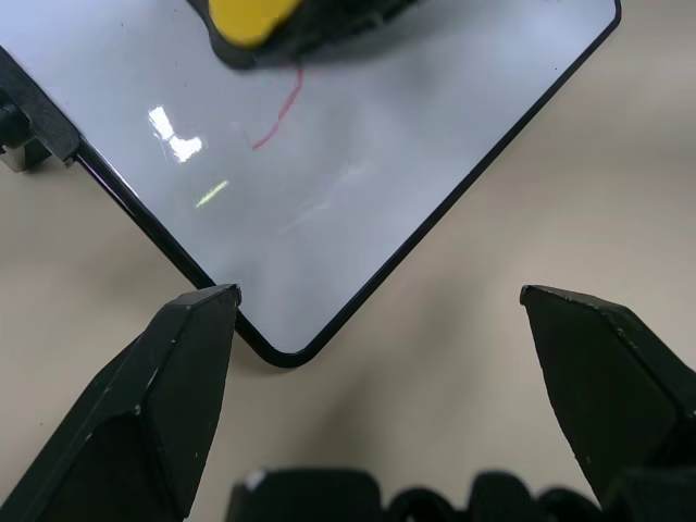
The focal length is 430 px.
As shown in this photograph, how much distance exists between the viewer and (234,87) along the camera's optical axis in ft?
0.441

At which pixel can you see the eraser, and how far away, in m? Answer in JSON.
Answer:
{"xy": [252, 16], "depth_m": 0.123}

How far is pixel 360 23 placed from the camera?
0.422 feet

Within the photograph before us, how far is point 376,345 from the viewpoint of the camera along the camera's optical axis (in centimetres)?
15.2

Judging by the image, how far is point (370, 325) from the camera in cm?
15.4

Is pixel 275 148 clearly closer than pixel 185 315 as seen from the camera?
No

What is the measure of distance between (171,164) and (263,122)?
3.3cm

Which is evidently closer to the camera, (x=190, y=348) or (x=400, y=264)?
(x=190, y=348)

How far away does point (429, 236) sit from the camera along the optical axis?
0.559ft

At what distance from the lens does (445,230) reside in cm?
17.2

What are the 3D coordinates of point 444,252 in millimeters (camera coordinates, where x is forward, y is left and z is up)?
(169, -38, 4)

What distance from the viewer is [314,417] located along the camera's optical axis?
13.9 centimetres

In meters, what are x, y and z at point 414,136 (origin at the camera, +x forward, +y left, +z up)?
(0.165, -0.026, 0.049)

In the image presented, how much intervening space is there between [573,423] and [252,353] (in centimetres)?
9.5

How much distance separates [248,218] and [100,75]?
55mm

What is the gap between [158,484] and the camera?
63 mm

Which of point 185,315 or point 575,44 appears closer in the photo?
point 185,315

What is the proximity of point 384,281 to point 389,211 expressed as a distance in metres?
0.026
